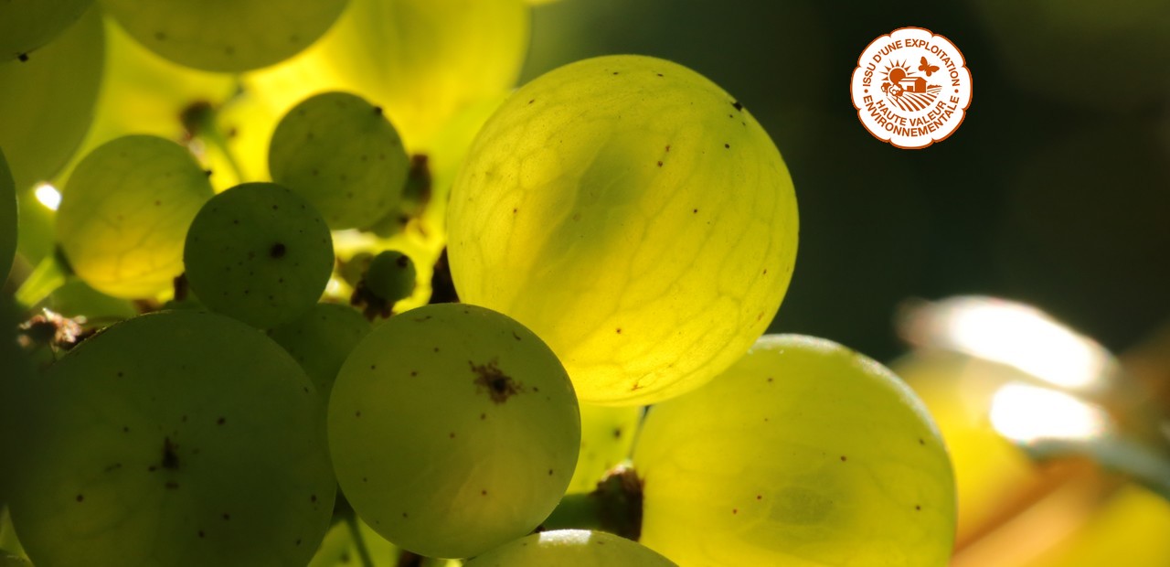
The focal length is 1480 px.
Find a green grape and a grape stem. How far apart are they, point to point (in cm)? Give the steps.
Green grape: pixel (626, 224), depth ≈ 6.2 cm
Grape stem: pixel (602, 508), depth ≈ 6.7 cm
Difference in the image plane ≈ 1.3 cm
Depth difference = 6.7 − 6.2 = 0.5 cm
Distance = √(difference in the image plane² + depth difference²) = √(1.3² + 0.5²) = 1.4 cm
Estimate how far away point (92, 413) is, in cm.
5.3
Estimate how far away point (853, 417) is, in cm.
6.6
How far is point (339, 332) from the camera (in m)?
0.064
